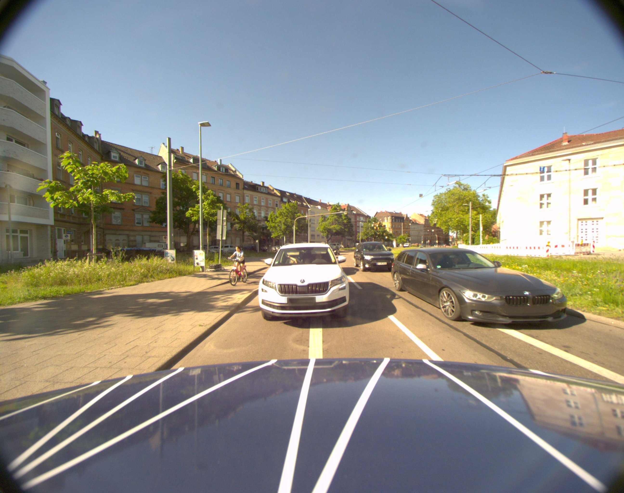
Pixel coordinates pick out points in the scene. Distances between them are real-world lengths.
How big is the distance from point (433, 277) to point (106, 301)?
8785 millimetres

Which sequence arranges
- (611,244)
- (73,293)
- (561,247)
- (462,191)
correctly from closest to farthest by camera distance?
(73,293)
(561,247)
(611,244)
(462,191)

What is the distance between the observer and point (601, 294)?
5256 mm

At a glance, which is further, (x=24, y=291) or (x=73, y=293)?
(x=24, y=291)

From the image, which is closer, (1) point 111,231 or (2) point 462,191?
(1) point 111,231

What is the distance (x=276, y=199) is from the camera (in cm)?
6518

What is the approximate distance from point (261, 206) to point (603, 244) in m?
60.7

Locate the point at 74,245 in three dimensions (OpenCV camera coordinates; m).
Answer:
(-30.02, -0.42, 27.58)

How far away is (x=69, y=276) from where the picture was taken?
789 centimetres

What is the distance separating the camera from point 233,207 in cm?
5389

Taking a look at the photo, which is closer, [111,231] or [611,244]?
[611,244]

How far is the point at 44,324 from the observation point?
4.49 m

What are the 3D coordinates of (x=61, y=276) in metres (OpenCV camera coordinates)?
(-9.19, 1.02, 7.98)

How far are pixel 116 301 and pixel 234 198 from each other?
51555 mm

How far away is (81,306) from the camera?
5.74m

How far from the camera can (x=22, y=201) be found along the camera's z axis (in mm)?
22739

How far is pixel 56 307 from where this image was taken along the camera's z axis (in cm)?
566

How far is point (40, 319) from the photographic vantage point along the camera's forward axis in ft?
15.5

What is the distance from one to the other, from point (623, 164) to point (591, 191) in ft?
11.1

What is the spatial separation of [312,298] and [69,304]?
690 cm

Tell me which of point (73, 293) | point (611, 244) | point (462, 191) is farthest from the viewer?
point (462, 191)

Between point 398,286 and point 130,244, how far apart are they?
4669cm

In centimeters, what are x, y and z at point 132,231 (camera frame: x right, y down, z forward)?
(-3167, -312, 3846)
